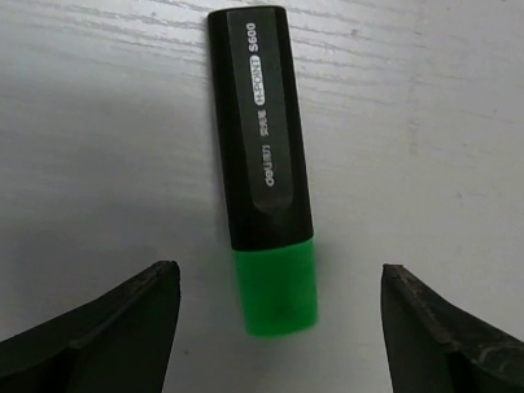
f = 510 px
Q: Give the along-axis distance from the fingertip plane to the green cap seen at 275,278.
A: 8 millimeters
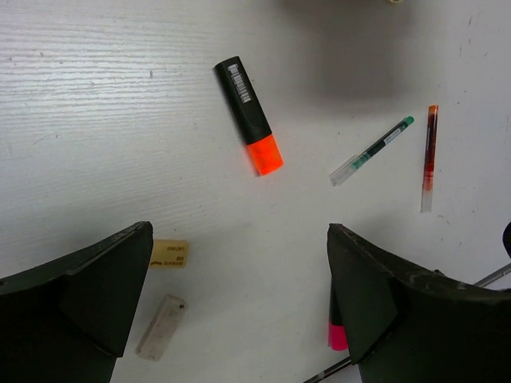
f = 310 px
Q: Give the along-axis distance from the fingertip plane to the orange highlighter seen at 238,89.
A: 157 millimeters
